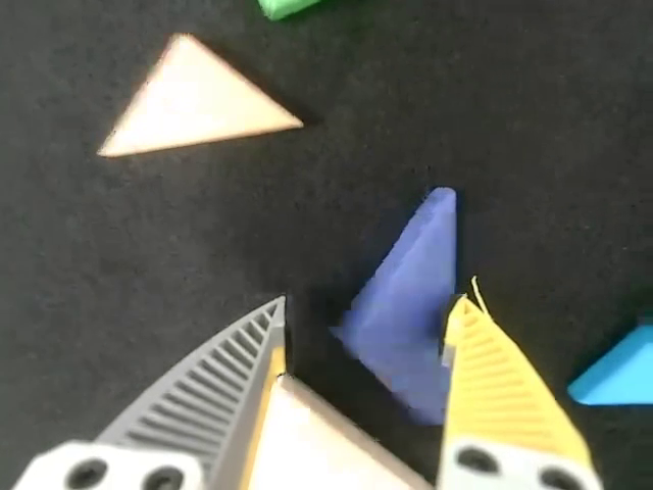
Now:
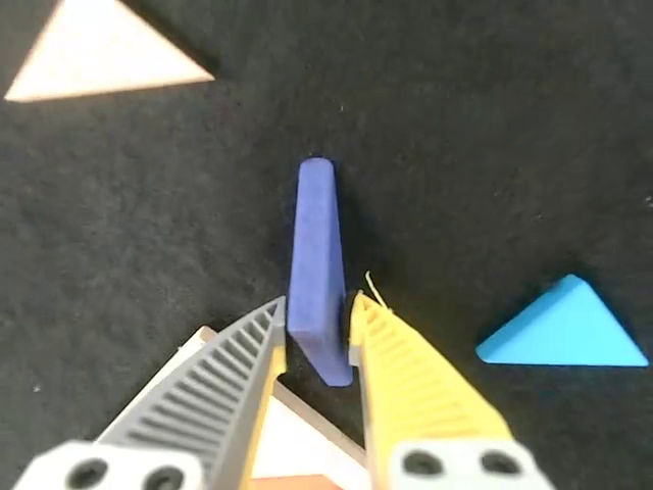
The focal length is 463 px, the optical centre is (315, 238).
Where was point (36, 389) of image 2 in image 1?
hidden
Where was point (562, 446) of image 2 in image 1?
out of view
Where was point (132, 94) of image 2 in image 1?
[222, 143]
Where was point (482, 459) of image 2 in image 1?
on the gripper
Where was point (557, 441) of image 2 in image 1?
out of view
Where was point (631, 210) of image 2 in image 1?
out of view
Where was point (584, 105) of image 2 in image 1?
out of view
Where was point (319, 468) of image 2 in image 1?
out of view
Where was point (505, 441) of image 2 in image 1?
on the gripper
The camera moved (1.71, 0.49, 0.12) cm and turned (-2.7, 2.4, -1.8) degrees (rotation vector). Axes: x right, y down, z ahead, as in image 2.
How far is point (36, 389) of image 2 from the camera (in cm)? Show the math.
In image 1: hidden, so can't triangulate
Depth by eye ≈ 13.1 cm
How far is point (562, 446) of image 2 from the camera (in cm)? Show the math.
In image 1: out of view, so can't triangulate
Depth by eye ≈ 13.4 cm
